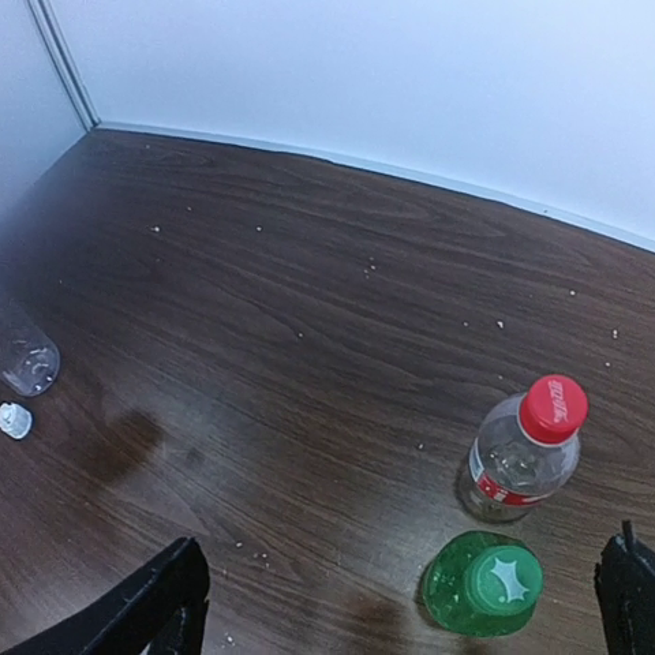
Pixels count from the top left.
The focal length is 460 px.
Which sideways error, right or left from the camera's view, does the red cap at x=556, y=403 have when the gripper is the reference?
right
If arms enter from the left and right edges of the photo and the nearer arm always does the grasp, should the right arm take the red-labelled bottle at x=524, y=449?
yes
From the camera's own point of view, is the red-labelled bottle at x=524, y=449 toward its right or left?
right
